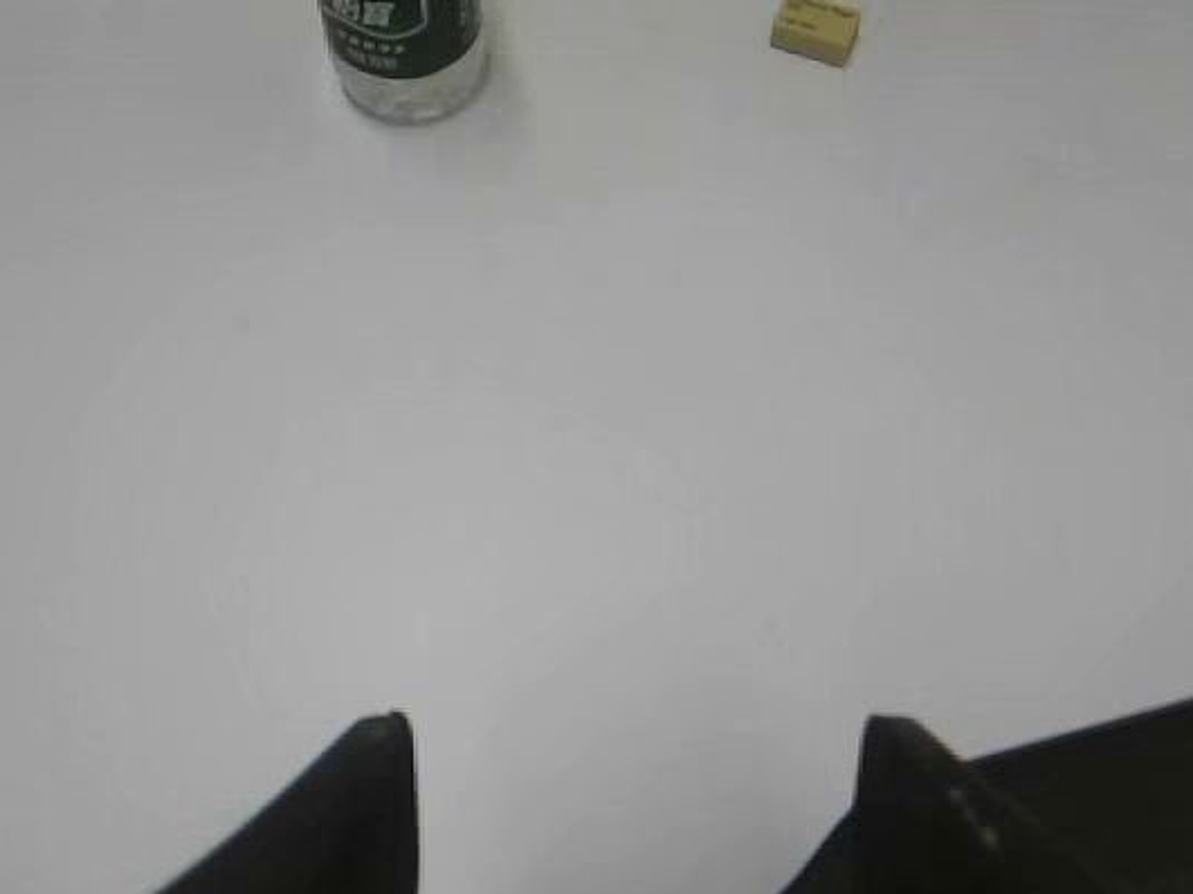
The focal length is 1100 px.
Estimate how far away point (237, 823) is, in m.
0.311
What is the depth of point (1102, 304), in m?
0.396
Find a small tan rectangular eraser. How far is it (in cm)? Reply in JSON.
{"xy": [821, 43], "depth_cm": 43.8}
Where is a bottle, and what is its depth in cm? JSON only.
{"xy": [412, 57], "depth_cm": 39.6}
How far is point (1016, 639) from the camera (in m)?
0.340
